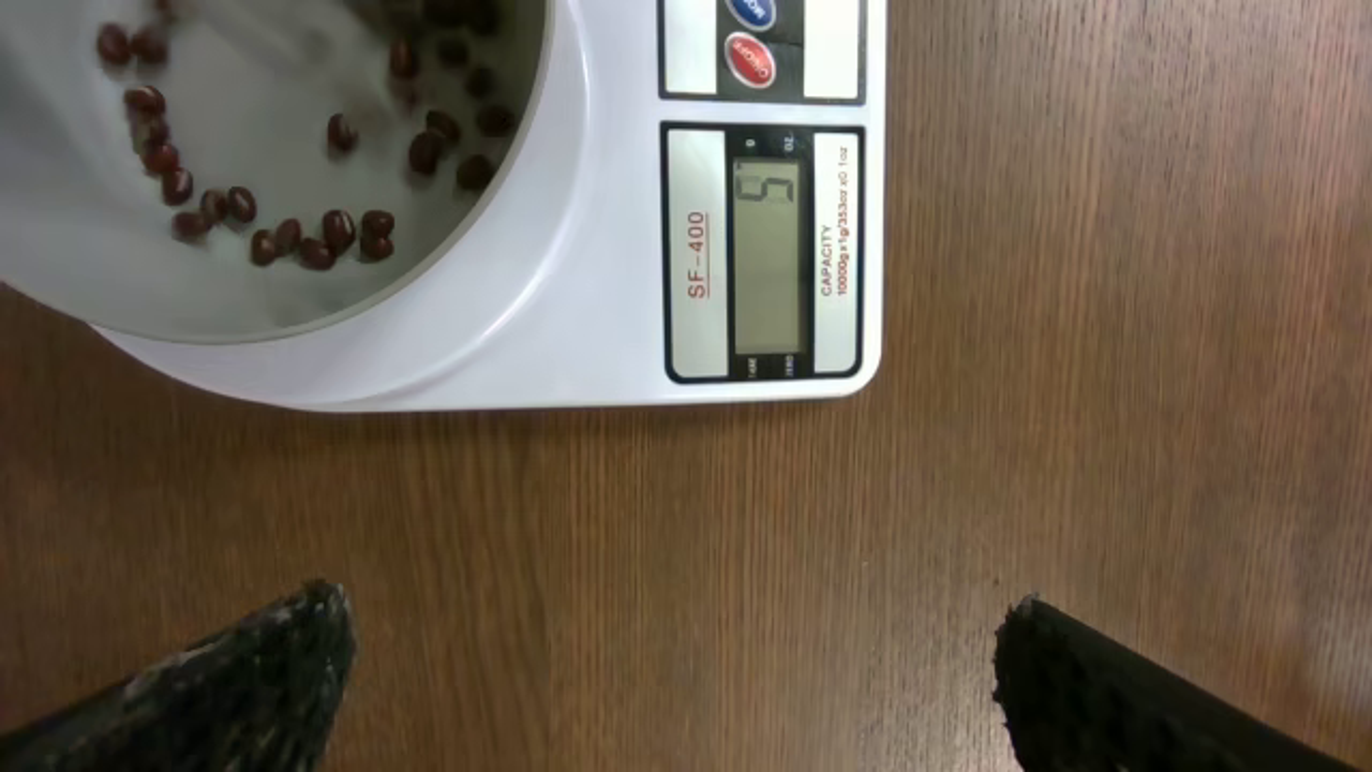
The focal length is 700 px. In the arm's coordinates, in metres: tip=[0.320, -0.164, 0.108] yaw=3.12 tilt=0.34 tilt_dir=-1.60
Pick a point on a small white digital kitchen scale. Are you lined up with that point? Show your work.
Small white digital kitchen scale: pixel (654, 277)
Spot straight below the gripper: (683, 451)
Offset right in the picture: about -0.008 m
Offset up in the picture: about 0.051 m
Picture right, in the arm's axes = (cos(yaw), sin(yaw)) = (cos(3.12), sin(3.12)) = (-1.000, 0.022)
Picture up, in the arm's axes = (-sin(yaw), cos(yaw)) = (-0.022, -1.000)
Move = offset right * picture right + offset up * picture up = -0.008 * (-1.000, 0.022) + 0.051 * (-0.022, -1.000) = (0.007, -0.051) m
Goal = tip + move = (0.320, -0.164) + (0.007, -0.051) = (0.327, -0.215) m
Distance to move = sqrt(0.007^2 + (-0.051)^2) = 0.051 m
Lined up (within 0.02 m)? 0.051 >= 0.02, so no
